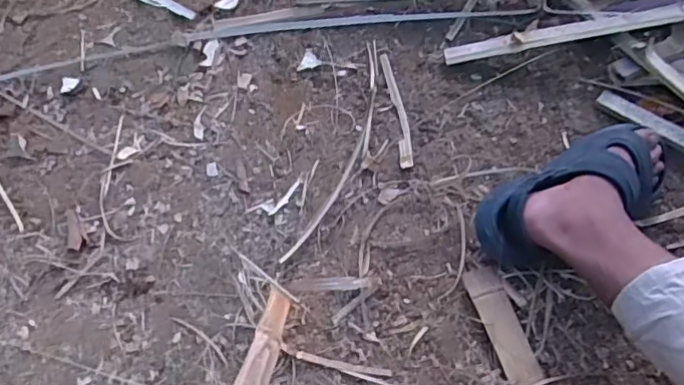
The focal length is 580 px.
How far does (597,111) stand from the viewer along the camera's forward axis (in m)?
0.822

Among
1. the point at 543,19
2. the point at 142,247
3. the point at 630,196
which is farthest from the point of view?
the point at 543,19

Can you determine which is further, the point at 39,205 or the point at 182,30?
the point at 182,30

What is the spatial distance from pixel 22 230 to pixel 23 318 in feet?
0.386

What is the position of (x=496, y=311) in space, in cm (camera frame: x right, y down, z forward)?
(17.8, 13.6, 66.8)

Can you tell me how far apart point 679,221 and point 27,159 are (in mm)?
866

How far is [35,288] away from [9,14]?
0.492m

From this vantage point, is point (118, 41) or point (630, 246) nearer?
point (630, 246)

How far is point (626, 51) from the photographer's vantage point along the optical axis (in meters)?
0.822

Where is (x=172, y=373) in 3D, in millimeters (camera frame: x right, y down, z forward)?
(-195, 207, 668)

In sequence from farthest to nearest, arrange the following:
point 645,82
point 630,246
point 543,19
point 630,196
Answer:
point 543,19 → point 645,82 → point 630,196 → point 630,246

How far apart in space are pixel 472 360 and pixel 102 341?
17.03 inches

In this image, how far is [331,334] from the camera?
687mm

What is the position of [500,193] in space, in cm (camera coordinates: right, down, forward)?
(18.8, 0.1, 68.8)

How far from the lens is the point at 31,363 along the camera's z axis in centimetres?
67.8

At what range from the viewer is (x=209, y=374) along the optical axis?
662mm

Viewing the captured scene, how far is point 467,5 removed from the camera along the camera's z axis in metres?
0.916

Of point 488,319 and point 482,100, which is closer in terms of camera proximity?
point 488,319

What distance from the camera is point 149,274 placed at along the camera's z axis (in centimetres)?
72.0

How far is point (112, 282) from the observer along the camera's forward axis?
71.9 centimetres

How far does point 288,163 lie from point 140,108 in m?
0.234

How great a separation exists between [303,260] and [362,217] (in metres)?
0.094

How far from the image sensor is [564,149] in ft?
2.560
